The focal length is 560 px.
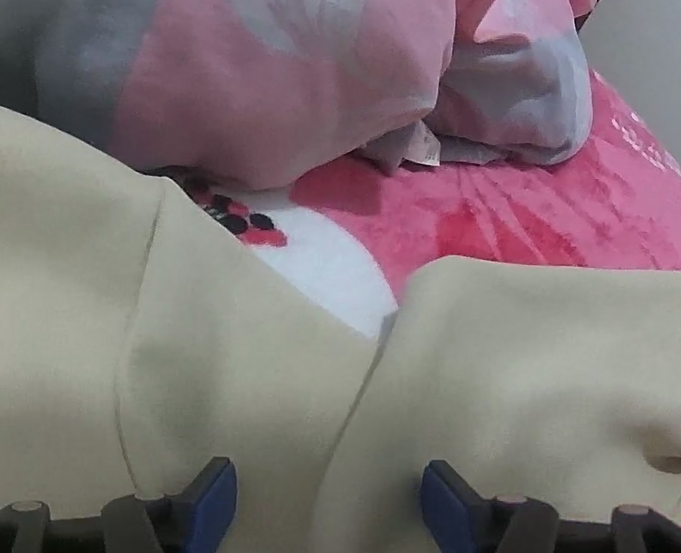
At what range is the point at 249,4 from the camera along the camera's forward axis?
0.17 meters

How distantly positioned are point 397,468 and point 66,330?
10.3cm

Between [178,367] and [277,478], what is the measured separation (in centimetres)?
4.2

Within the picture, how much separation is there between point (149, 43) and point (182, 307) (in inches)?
3.52

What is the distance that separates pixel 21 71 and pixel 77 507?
148mm

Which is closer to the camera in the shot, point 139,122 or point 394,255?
point 139,122

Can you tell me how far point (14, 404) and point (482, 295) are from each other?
151 millimetres

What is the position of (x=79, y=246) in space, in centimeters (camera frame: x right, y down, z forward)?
(-7.9, -1.1, 15.9)

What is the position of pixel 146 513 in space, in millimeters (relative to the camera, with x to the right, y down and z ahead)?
(-35, 42, 90)

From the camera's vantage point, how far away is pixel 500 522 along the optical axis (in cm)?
9.8

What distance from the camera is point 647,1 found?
1.23 meters

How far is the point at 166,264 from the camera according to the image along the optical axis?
0.550ft

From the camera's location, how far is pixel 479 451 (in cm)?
16.5

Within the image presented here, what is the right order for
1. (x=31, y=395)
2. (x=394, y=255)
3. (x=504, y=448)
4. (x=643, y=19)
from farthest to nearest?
(x=643, y=19) → (x=394, y=255) → (x=504, y=448) → (x=31, y=395)

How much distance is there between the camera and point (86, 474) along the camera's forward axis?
0.13 meters

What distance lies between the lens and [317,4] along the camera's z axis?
0.581ft

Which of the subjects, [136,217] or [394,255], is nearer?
[136,217]

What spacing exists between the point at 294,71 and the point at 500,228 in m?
0.16

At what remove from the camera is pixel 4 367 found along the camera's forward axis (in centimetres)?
13.1

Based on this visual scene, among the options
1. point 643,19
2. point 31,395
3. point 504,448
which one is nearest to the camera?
point 31,395

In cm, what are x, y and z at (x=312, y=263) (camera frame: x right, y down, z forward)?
(-1.1, -0.5, 23.1)

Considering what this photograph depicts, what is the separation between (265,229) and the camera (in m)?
0.23

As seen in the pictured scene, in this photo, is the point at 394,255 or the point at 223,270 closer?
the point at 223,270
